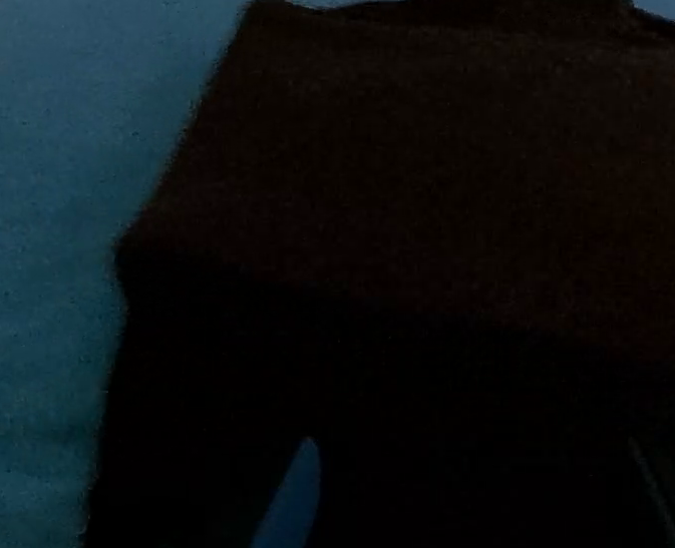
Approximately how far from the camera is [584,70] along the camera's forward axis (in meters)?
0.233

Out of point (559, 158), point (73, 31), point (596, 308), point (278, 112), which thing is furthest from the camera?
point (73, 31)

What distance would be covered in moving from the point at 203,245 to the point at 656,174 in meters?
0.161

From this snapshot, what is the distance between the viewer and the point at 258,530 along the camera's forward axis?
8.6 centimetres

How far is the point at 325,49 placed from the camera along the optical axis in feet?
0.914

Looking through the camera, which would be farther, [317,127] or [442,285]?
[317,127]

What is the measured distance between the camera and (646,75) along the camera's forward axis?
0.742 ft

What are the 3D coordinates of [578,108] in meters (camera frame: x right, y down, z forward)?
(0.091, -0.065, 0.220)

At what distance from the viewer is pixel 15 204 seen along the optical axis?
0.945 feet

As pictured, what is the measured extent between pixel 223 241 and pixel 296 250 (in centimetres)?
2.7

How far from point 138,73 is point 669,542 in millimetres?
345

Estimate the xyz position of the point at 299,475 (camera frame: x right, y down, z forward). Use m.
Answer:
(-0.008, 0.035, 0.105)

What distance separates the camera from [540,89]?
229mm

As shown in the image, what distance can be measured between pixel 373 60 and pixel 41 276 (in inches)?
6.90

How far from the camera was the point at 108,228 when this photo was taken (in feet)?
0.863

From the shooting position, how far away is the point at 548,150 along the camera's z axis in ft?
0.685

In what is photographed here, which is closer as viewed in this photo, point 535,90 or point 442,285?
point 442,285

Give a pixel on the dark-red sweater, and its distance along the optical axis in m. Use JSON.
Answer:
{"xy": [661, 228], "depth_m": 0.180}
